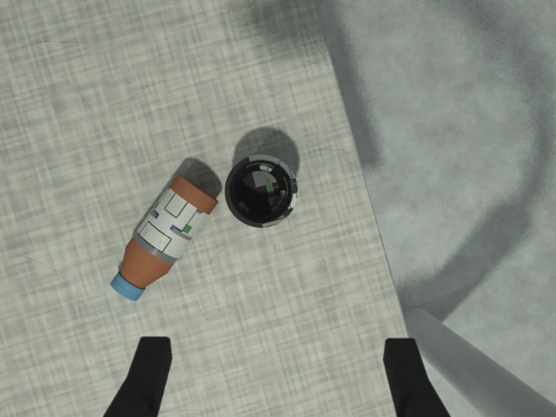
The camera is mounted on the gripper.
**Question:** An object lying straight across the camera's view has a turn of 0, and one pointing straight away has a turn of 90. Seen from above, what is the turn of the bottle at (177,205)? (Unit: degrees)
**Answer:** Approx. 54 degrees

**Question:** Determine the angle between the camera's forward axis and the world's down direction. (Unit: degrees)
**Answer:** Approx. 5 degrees

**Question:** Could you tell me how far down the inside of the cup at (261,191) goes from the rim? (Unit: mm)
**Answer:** Approx. 53 mm

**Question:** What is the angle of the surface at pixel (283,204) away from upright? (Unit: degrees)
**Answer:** Approx. 10 degrees

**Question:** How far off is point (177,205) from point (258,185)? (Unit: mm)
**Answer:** Approx. 86 mm

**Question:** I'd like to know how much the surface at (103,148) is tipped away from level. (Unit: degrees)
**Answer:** Approx. 0 degrees

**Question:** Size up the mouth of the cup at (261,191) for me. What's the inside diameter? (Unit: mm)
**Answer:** Approx. 56 mm

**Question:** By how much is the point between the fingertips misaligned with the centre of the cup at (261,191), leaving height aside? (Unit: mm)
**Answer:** Approx. 44 mm

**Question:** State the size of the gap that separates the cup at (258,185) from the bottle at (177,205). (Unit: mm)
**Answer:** Approx. 11 mm

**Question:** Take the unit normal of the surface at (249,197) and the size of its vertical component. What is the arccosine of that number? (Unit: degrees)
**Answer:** Approx. 0 degrees

